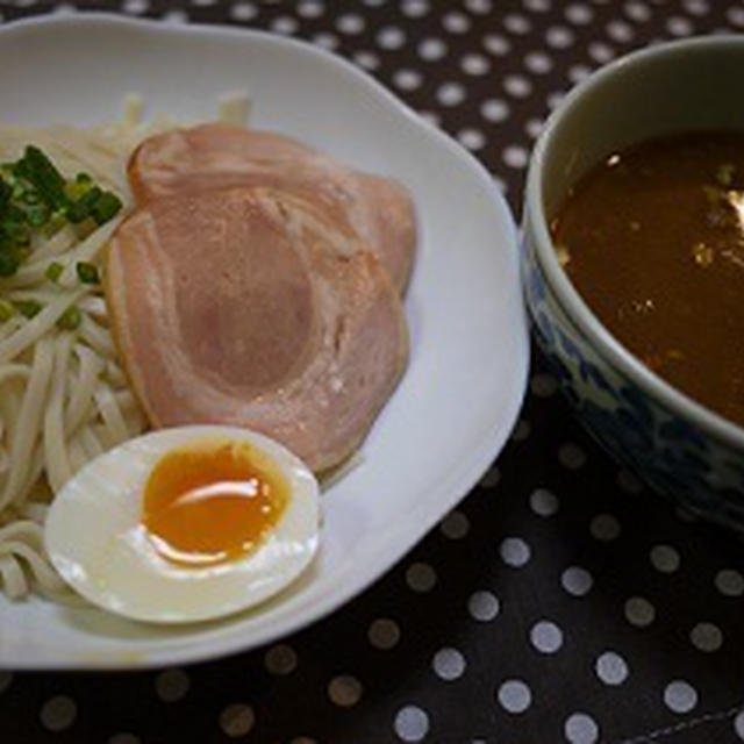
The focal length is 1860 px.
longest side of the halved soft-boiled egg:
5.3 centimeters
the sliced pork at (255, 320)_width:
6.7 centimeters
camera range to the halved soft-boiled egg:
36.3 centimeters
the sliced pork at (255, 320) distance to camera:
39.4 centimeters
